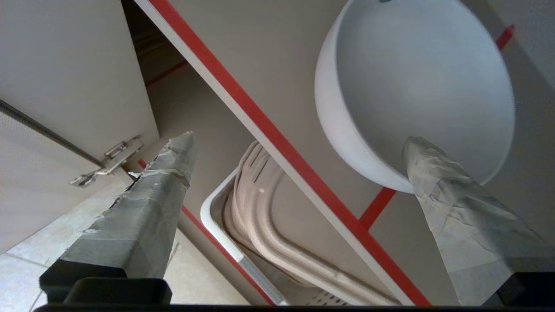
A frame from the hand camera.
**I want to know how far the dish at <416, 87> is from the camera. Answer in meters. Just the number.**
0.181

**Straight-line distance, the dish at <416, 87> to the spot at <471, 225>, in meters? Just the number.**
0.121

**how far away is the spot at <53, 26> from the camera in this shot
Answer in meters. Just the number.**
0.172

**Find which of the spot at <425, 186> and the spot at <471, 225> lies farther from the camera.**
spot at <425, 186>

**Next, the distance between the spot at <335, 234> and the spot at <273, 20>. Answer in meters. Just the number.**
0.200

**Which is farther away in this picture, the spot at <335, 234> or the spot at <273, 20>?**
spot at <335, 234>

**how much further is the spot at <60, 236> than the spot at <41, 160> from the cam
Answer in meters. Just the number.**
0.252

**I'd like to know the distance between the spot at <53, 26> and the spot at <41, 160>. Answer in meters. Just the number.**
0.173

